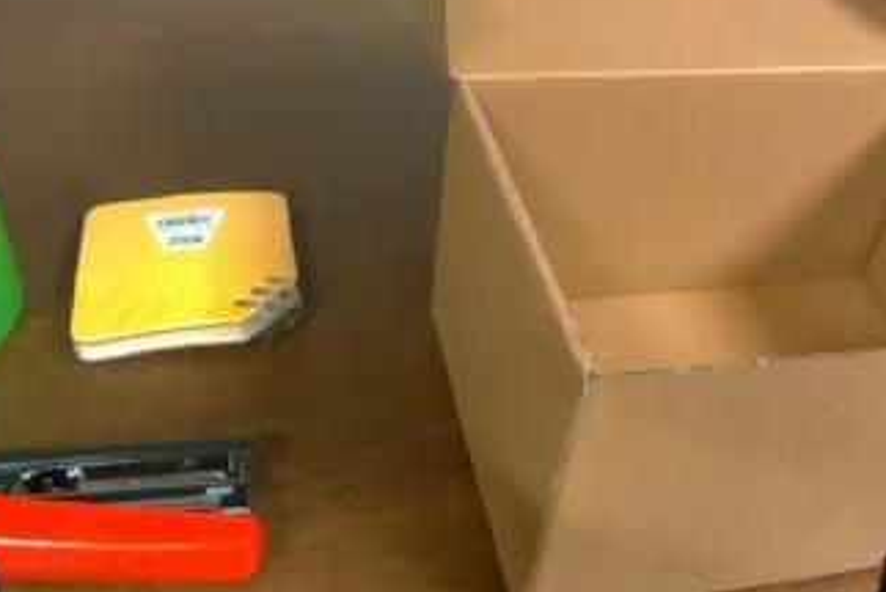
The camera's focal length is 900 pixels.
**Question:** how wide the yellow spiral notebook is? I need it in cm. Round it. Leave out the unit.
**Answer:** 8

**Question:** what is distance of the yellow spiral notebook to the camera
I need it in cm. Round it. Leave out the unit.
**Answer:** 33

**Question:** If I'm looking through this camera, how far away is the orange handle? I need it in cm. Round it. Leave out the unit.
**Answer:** 24

